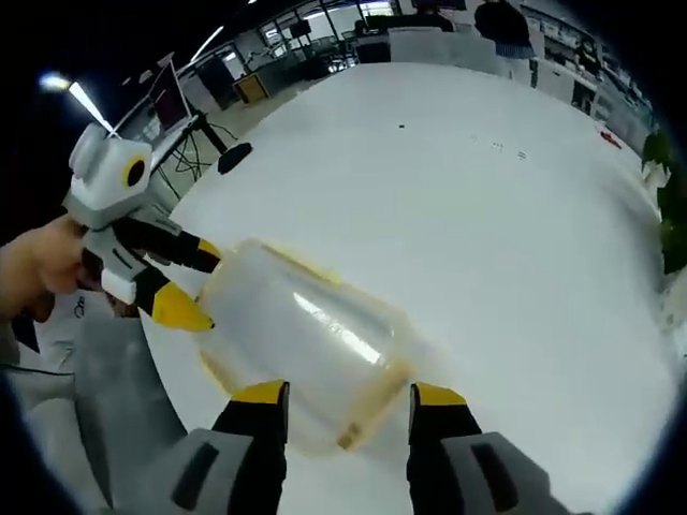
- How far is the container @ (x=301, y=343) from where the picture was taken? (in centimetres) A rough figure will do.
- Close to 21 centimetres.
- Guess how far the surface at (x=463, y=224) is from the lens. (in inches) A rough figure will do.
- I'd estimate 9 inches.
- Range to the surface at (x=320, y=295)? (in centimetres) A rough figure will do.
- It's 23 centimetres away.
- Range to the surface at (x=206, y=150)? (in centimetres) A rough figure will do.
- Estimated at 227 centimetres.
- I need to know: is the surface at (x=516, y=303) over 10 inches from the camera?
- Nope.
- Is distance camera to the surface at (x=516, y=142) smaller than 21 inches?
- Yep.
